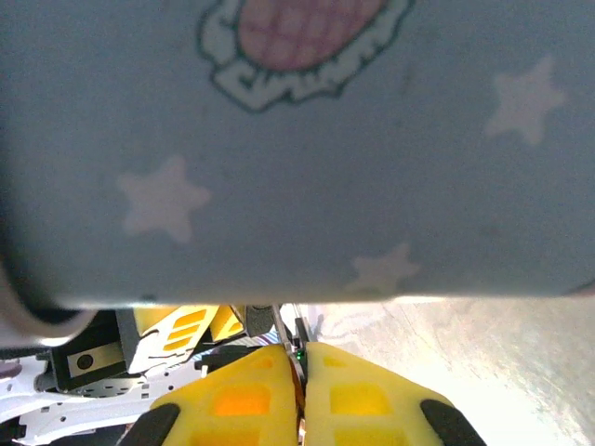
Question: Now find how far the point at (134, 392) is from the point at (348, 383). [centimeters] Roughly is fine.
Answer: 45

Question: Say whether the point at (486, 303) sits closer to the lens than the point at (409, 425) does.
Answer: no

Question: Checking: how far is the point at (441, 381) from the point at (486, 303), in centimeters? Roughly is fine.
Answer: 5

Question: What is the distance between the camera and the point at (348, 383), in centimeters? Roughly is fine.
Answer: 7

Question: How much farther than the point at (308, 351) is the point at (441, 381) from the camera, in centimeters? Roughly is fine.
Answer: 4

